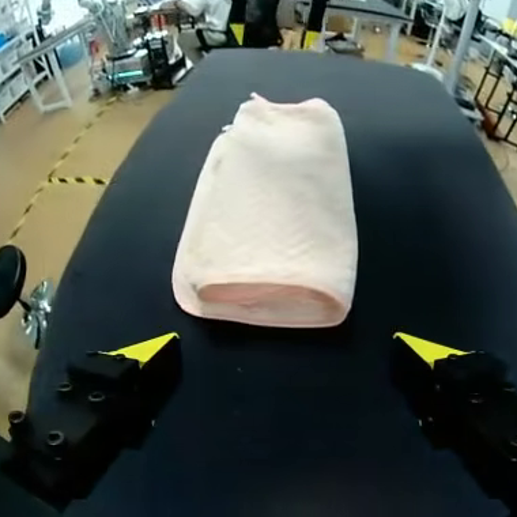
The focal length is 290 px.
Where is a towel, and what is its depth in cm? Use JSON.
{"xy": [265, 256], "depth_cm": 27.6}
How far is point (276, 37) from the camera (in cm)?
173.8
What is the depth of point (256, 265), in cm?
26.4
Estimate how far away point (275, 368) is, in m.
0.252
